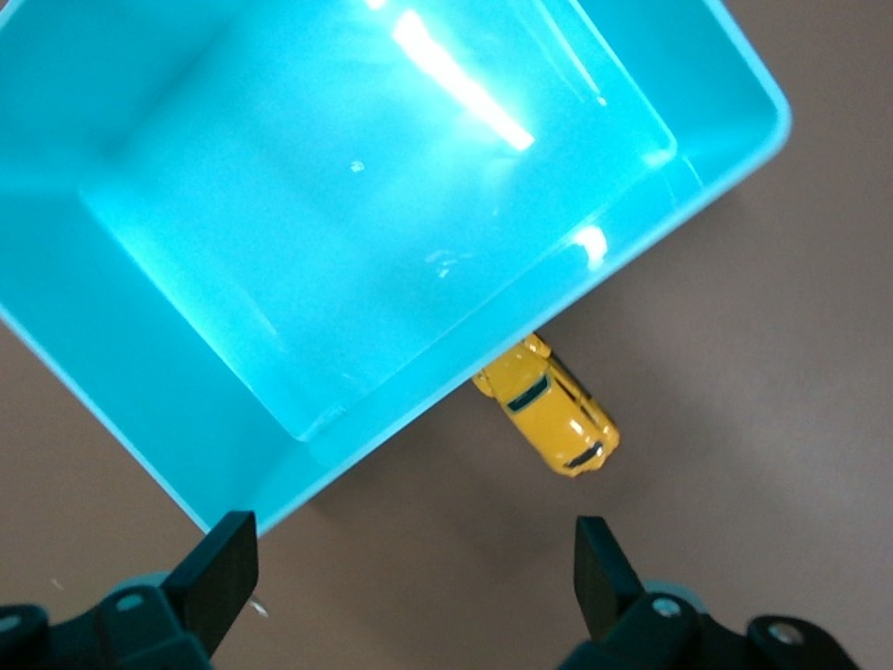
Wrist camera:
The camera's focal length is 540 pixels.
quick check: the turquoise bin near x=286, y=212 left or right of the tool tip
left
fingertips—the yellow beetle car near x=535, y=390 distance, in mm? A rough figure will do.
162
To point directly at the turquoise bin near x=286, y=212, which way does the arm need to shift in the wrist camera view, upward or downward?
up
Suppose you drive the end effector forward by 100 mm. Would you still come up short of the turquoise bin near x=286, y=212? Return a boolean.
True
